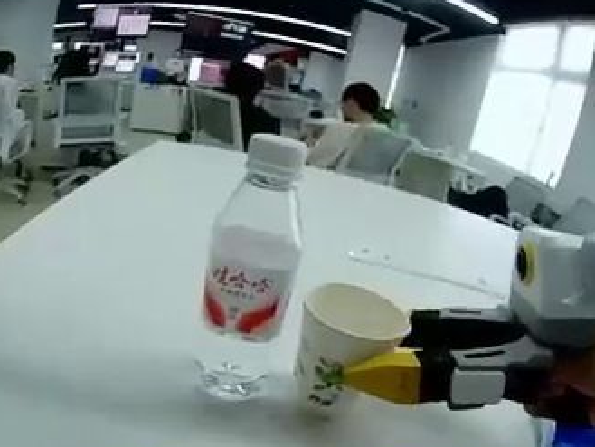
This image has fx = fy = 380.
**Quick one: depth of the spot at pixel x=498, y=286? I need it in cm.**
61.9

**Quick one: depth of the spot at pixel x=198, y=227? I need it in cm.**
52.4

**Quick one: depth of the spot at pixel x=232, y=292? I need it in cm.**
21.4

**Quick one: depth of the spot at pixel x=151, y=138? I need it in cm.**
470.3

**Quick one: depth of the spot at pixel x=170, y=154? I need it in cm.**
92.0

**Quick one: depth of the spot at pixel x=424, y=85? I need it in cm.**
580.2

